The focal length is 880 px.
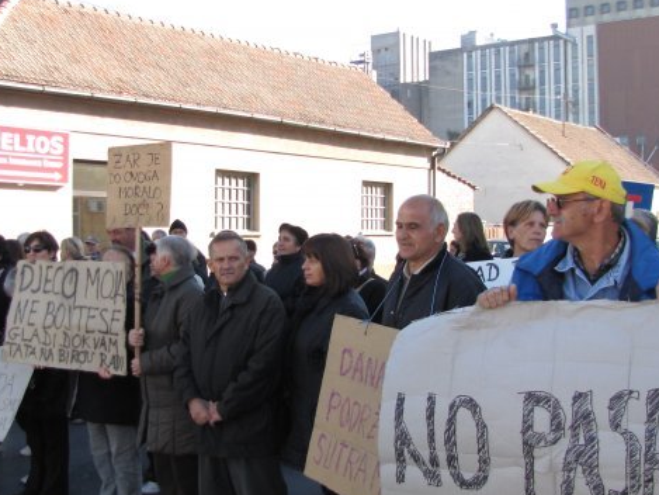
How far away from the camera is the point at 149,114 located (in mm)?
18770

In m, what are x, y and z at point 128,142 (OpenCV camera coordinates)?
(-4.14, -2.16, 18.15)

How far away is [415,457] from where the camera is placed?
325 cm

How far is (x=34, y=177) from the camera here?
16.7 metres

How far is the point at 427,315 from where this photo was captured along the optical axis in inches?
156

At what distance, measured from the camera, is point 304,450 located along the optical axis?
474 centimetres

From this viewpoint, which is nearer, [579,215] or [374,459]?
[579,215]

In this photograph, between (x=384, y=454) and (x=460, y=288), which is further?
(x=460, y=288)

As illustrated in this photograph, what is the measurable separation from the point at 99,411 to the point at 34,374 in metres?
0.89

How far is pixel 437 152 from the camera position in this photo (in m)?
26.9

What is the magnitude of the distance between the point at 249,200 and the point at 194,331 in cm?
1647

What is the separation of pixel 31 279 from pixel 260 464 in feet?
7.75

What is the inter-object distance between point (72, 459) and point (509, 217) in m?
4.42

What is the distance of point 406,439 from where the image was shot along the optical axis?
3276mm

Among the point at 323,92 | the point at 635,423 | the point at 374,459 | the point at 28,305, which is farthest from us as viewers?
the point at 323,92

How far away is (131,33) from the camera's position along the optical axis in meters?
21.0

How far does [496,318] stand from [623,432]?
58 cm

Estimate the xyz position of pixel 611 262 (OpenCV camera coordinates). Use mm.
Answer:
(1036, 53, 3260)

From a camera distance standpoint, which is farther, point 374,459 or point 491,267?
point 491,267

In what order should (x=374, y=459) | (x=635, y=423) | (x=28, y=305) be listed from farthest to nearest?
(x=28, y=305) > (x=374, y=459) > (x=635, y=423)

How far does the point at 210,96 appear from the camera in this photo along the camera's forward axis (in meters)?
20.2

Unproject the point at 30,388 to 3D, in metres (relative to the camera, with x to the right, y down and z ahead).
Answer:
(-2.15, 1.01, 6.32)

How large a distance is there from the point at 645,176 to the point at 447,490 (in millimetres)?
50017
